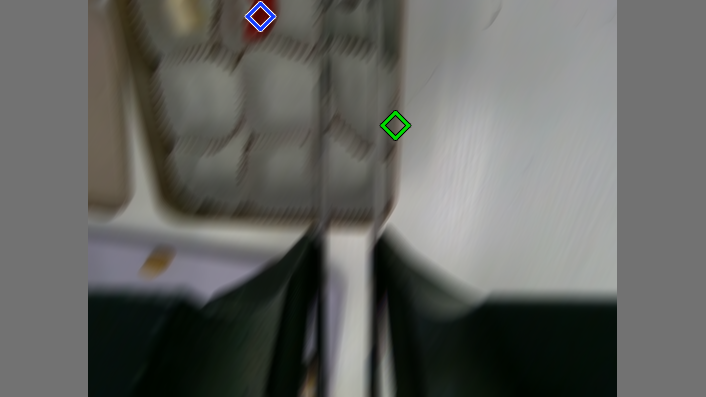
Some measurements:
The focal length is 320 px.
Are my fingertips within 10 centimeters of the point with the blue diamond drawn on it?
No.
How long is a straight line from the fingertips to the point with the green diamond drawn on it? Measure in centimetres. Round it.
It measures 11 centimeters.
